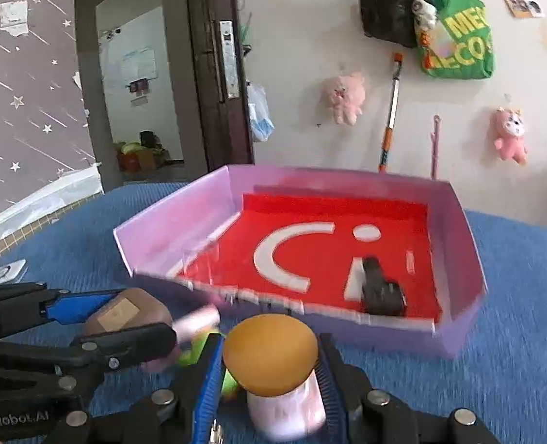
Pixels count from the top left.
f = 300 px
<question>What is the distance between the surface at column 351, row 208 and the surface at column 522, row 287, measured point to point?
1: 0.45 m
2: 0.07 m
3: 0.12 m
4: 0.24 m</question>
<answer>4</answer>
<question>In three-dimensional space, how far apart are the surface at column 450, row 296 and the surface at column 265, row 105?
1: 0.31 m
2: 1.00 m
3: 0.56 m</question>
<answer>2</answer>
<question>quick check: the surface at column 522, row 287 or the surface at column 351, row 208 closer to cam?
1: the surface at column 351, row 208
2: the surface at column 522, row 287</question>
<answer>2</answer>
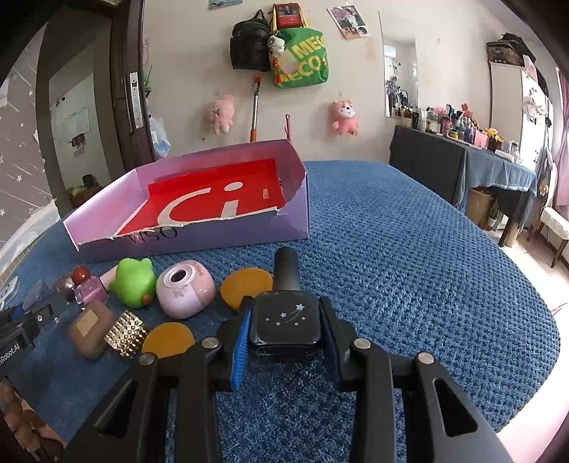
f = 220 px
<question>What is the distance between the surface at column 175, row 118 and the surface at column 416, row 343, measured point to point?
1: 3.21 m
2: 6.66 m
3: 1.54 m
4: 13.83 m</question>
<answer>3</answer>
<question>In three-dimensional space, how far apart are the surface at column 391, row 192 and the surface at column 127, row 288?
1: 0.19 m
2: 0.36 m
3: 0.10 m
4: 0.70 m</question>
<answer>2</answer>
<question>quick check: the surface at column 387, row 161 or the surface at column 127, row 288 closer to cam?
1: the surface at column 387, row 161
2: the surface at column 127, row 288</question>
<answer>2</answer>
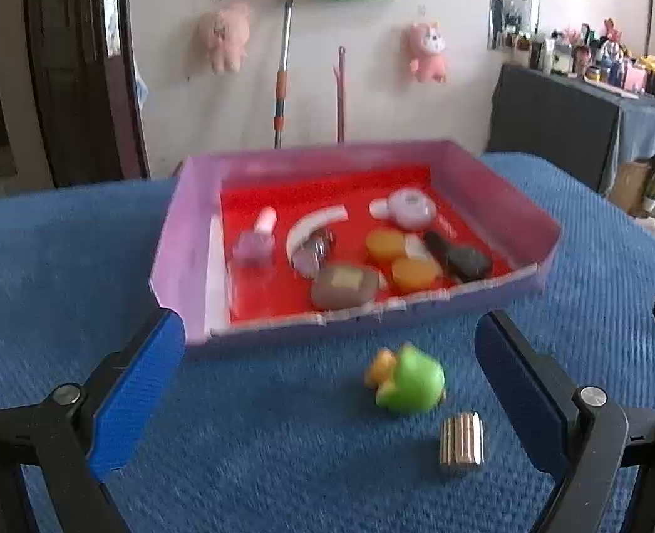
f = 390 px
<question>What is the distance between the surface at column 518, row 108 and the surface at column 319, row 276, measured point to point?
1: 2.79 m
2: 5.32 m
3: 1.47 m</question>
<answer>3</answer>
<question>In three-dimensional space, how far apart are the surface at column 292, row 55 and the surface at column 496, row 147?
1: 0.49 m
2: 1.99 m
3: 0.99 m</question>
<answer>3</answer>
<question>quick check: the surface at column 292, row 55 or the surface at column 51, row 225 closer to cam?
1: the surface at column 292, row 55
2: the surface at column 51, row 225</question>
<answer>2</answer>
